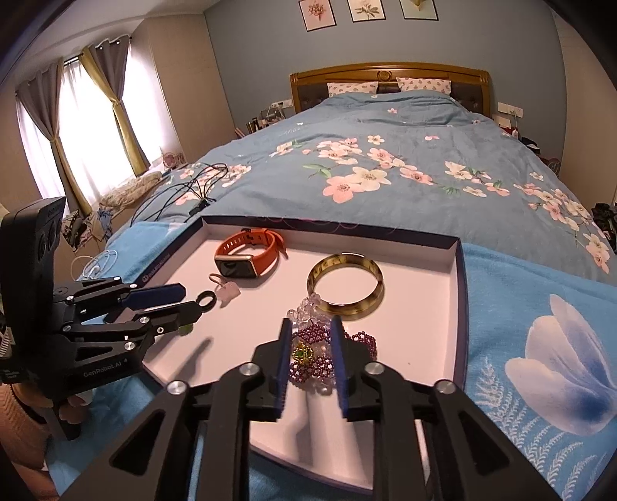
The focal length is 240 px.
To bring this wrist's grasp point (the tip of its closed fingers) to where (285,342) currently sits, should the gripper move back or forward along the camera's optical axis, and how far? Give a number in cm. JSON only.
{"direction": "back", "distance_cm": 3.5}

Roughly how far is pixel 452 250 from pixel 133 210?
2.302m

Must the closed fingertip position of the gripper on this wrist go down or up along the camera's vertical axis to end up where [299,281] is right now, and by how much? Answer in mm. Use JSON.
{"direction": "up", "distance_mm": 24}

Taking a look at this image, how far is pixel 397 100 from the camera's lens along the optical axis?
4.283ft

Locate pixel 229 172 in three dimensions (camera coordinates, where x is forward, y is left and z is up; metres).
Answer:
(0.856, 0.320, 0.376)

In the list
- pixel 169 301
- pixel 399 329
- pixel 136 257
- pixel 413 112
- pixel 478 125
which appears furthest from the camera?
pixel 413 112

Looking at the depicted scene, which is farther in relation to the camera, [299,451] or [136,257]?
[136,257]

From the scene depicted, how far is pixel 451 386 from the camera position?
61 millimetres

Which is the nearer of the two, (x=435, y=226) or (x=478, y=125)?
(x=435, y=226)

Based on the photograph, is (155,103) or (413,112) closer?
(413,112)

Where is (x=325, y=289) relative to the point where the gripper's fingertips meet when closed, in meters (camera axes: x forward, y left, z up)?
(0.066, -0.012, 0.018)

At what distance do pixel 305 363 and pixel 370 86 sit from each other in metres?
2.058

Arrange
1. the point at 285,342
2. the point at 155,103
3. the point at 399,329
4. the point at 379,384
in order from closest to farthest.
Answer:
the point at 379,384
the point at 285,342
the point at 399,329
the point at 155,103

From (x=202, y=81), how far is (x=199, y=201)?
2.313 m

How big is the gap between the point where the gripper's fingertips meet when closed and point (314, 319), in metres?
0.035

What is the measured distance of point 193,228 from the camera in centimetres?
27.7

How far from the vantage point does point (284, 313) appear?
7.31 inches

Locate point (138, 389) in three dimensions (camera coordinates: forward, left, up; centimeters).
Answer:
(14.7, 15.1, -10.8)

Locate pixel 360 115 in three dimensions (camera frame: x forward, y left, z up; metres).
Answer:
(1.043, -0.266, 0.798)

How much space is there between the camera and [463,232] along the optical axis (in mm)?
316

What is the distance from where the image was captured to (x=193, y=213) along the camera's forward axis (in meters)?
0.624

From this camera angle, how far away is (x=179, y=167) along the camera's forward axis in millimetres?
2042

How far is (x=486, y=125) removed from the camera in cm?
91.8

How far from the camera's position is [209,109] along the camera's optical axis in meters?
2.048

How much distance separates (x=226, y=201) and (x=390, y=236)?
433 millimetres

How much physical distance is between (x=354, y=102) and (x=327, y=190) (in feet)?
4.821

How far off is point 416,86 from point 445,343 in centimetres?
192.2
